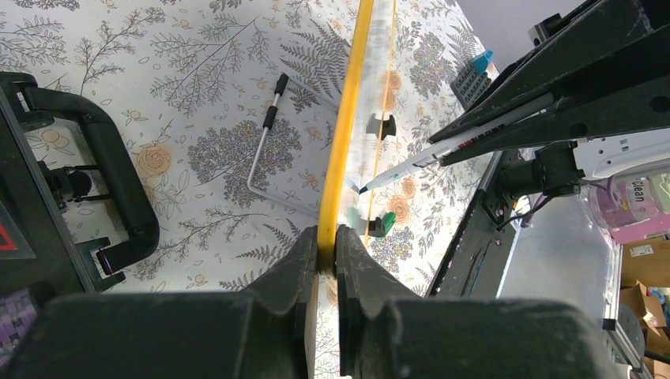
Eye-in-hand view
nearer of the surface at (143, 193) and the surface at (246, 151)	surface at (143, 193)
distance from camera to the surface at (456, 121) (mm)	205
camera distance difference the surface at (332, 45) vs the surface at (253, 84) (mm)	86
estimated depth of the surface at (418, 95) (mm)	560
